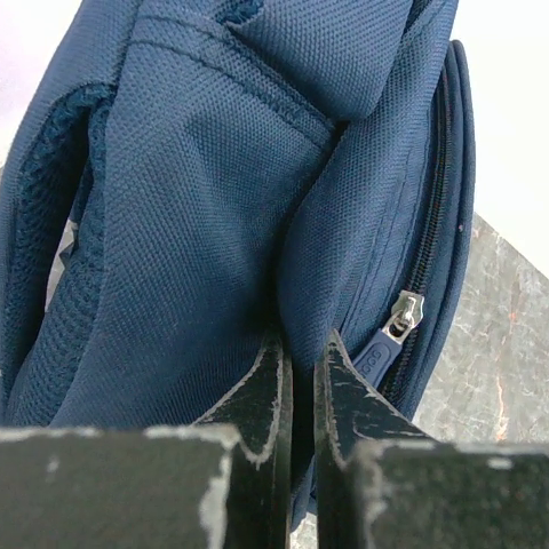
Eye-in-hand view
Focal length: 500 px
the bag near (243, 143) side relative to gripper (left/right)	left
